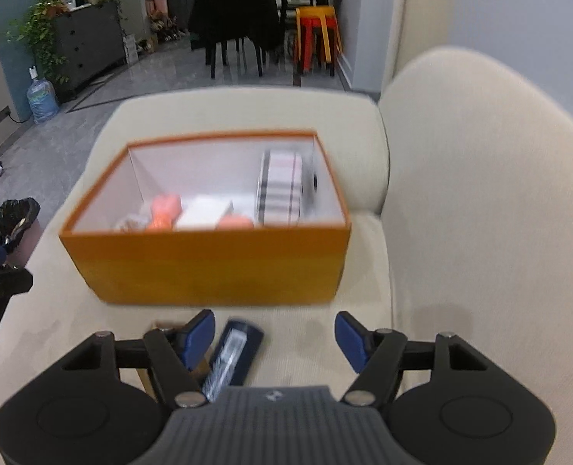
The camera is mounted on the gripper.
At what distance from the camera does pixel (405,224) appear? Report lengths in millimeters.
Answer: 367
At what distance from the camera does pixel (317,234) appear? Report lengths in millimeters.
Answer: 241
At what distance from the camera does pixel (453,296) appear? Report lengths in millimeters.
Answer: 246
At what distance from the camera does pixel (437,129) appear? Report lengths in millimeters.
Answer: 333
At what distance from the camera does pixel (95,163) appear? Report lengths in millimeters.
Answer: 468
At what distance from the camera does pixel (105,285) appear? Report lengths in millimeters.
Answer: 270
